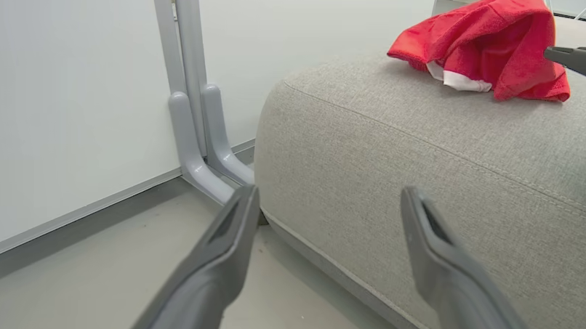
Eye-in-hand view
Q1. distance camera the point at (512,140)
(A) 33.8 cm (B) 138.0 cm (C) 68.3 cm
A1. A

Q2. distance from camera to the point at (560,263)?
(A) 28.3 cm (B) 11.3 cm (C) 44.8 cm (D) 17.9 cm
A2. A

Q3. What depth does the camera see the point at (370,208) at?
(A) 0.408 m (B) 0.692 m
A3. A

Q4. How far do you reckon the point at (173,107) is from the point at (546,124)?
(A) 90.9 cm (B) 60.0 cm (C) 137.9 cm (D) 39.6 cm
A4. B

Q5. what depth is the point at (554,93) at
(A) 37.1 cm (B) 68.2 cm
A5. A

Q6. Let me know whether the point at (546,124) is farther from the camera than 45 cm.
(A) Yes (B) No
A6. B

